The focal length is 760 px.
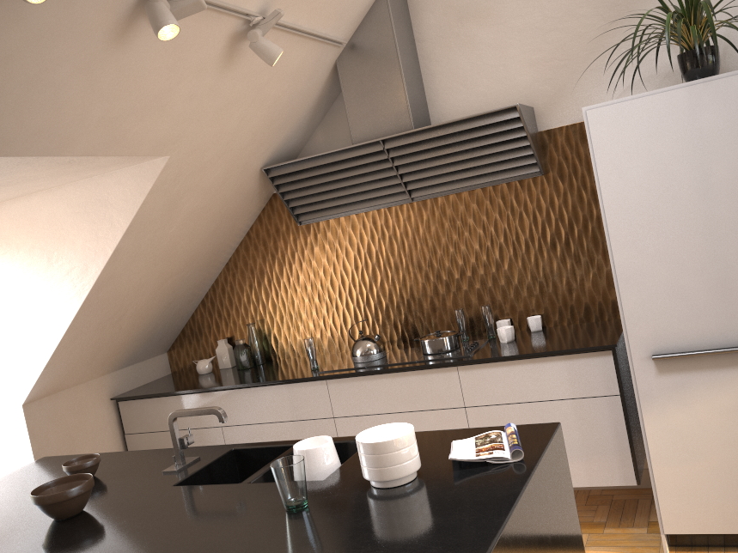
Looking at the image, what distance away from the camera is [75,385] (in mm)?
4579

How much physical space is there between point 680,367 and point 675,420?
0.78 feet

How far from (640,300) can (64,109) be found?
96.5 inches

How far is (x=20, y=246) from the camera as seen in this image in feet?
13.3

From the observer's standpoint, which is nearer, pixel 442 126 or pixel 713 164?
pixel 713 164

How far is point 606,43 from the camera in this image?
391cm

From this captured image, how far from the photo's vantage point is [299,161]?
14.3ft

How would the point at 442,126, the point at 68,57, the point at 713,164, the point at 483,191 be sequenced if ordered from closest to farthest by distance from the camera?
the point at 68,57 < the point at 713,164 < the point at 442,126 < the point at 483,191

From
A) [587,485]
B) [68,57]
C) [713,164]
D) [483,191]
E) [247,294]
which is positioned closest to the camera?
[68,57]

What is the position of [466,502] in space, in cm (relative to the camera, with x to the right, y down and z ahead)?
(26, 60, 204)

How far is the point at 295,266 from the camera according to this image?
15.9 ft

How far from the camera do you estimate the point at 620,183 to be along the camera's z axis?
3241mm

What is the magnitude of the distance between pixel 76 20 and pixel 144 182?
3.96 ft

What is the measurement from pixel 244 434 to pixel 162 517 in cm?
205

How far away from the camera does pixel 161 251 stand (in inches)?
165

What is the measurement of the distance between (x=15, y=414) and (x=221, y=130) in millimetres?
2008

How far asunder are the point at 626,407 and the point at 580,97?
1.61m

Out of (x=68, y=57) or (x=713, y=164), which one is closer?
(x=68, y=57)

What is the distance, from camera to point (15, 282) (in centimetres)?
411

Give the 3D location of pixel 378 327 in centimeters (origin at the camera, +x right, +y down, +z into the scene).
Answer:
(6, 31, 467)

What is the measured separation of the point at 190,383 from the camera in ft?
15.6

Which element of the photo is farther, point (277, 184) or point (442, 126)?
point (277, 184)

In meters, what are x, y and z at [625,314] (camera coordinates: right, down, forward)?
(1.11, 0.16, 3.31)
